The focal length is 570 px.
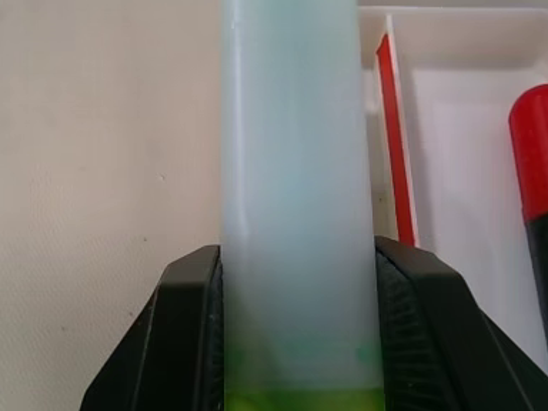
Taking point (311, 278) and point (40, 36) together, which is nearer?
point (311, 278)

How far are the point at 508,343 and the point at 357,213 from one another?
30mm

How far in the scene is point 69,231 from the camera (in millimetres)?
136

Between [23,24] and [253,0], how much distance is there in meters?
0.091

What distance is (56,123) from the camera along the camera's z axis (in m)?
0.147

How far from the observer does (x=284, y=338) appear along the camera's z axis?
0.275ft

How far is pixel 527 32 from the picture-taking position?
0.512ft

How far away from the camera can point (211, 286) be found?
75 mm

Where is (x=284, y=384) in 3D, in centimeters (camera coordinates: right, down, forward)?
(0.2, 2.6, 8.3)

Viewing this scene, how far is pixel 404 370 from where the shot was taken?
2.90 inches

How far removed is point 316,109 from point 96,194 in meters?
0.070

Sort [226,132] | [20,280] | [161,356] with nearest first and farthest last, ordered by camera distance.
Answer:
[161,356] < [226,132] < [20,280]

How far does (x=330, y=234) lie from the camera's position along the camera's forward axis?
0.088 m

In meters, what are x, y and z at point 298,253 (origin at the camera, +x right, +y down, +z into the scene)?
(0.004, 0.007, 0.087)

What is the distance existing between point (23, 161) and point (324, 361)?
0.328 ft

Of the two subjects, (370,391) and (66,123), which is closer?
(370,391)

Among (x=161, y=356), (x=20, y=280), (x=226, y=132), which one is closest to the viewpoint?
(x=161, y=356)

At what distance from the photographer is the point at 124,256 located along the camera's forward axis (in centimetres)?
13.5

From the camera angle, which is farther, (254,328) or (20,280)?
(20,280)

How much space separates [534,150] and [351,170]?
0.071 m

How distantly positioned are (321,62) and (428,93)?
0.069m

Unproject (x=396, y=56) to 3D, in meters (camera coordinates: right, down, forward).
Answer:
(0.031, -0.039, 0.147)

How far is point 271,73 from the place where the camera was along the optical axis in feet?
0.318
